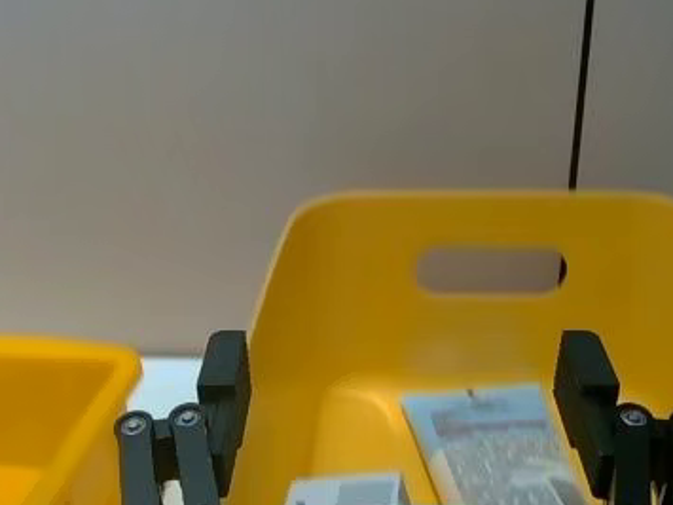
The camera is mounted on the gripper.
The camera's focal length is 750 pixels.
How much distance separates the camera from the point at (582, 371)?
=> 0.158 metres
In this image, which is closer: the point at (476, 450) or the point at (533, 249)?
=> The point at (476, 450)
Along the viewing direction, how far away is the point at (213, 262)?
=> 0.434 metres
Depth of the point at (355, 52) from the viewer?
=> 0.371 metres
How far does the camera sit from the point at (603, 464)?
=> 0.145 metres
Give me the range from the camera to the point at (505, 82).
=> 0.372 metres
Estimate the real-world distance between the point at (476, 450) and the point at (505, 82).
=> 0.180 metres
